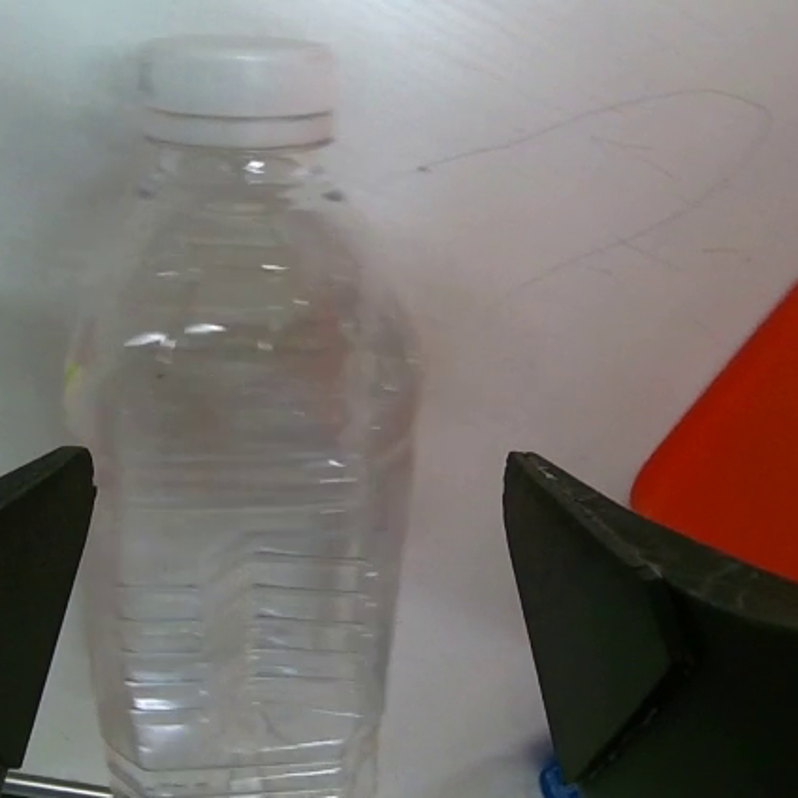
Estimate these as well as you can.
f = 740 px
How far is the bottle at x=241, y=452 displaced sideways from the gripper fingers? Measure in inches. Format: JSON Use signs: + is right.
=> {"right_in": -0.8}
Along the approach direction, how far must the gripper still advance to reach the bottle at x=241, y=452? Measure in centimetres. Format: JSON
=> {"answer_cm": 5.5}
